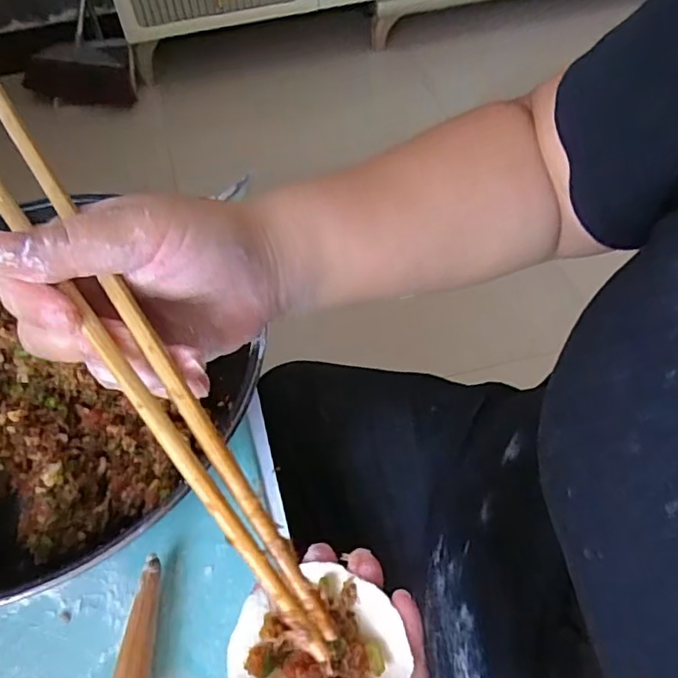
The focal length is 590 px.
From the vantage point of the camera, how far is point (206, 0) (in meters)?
1.779

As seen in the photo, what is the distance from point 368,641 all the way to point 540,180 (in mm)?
243

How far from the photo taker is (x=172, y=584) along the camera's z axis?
36.4 cm

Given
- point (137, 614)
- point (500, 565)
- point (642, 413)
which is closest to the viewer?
point (642, 413)

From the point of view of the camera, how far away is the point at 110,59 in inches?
73.27

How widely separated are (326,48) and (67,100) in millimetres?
837

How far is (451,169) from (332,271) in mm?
84

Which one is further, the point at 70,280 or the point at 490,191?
the point at 490,191

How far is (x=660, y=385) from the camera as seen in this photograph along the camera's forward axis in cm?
18.5

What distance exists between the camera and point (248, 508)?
0.187 m

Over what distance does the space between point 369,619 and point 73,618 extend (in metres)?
0.240

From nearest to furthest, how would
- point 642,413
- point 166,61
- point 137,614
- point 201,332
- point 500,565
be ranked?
1. point 642,413
2. point 201,332
3. point 500,565
4. point 137,614
5. point 166,61

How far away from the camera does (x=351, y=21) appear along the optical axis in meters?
1.928

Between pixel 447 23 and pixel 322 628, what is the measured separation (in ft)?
6.804

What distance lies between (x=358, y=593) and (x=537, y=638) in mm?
106

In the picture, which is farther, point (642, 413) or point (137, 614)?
point (137, 614)

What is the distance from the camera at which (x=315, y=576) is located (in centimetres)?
21.3

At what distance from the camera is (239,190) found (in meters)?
0.473

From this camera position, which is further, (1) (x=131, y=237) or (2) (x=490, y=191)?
(2) (x=490, y=191)

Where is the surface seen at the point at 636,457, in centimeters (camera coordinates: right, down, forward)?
(9.3, 3.7, 18.4)

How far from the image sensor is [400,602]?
20.7 cm

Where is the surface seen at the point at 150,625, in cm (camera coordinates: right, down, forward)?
(-11.0, 16.8, 33.3)

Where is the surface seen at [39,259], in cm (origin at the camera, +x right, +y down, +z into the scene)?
(-10.1, -2.6, 19.7)
